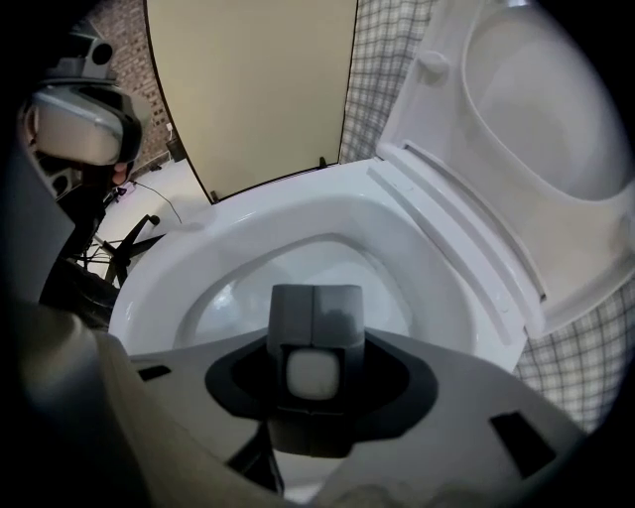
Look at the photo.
Judge whether the spot at pixel (x=434, y=279) lies more than 22 cm away from the camera. (Y/N) -> N.
Judge whether the spot at pixel (x=244, y=292) lies more than 60 cm away from the camera. (Y/N) -> N.
Judge whether the spot at pixel (x=353, y=254) lies more than 10 cm away from the camera. (Y/N) -> Y.
